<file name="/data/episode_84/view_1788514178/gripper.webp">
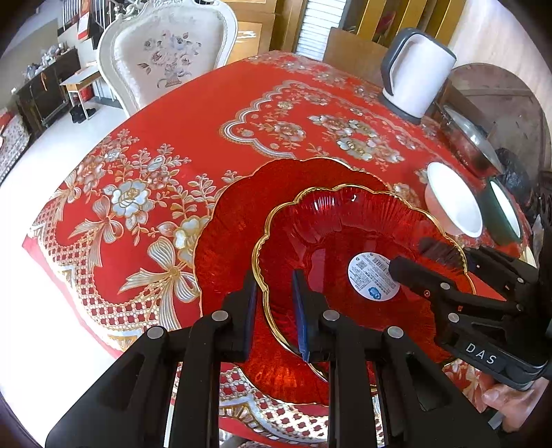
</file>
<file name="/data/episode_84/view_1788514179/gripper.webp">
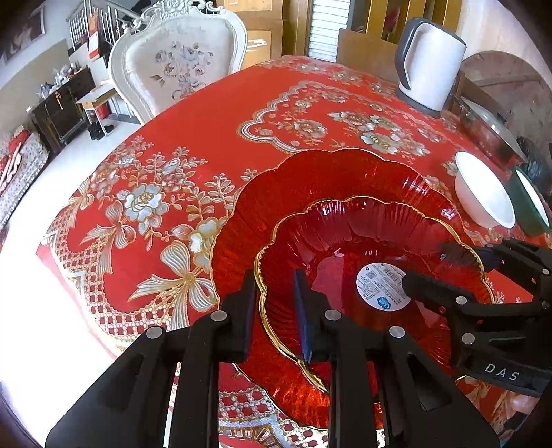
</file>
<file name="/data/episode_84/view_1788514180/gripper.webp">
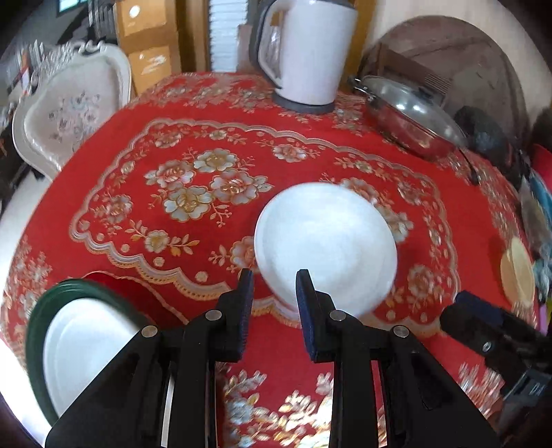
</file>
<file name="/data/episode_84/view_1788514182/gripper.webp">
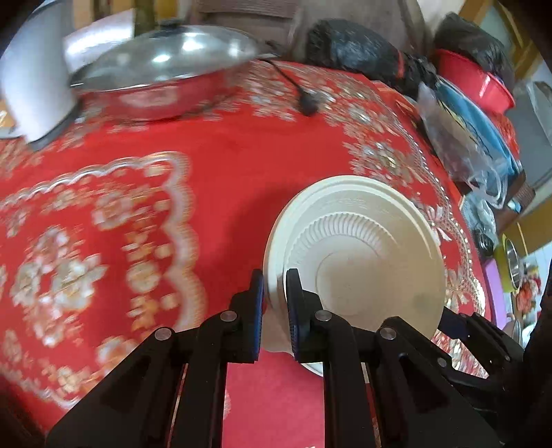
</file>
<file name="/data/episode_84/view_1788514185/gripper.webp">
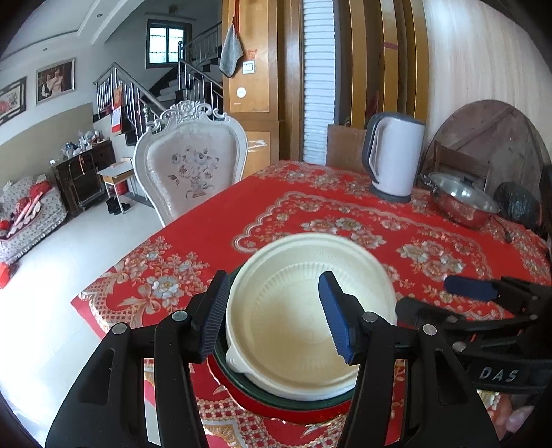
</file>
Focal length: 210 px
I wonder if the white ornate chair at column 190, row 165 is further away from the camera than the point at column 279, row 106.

no

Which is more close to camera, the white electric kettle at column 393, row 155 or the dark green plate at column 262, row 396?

the dark green plate

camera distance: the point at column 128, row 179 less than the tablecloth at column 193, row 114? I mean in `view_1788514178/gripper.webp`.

yes

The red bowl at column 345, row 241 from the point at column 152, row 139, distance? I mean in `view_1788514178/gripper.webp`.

~0.269 m

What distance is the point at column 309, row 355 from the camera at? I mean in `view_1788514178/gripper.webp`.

~0.064 m

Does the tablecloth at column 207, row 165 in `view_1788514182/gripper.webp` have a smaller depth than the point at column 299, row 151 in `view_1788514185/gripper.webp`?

yes

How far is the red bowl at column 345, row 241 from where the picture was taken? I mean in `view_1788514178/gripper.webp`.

~0.155 m

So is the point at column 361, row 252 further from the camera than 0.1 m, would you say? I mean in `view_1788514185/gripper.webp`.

yes

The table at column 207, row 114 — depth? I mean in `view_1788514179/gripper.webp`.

~0.283 m

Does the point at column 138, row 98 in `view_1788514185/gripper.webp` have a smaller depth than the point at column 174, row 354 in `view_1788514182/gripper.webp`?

no

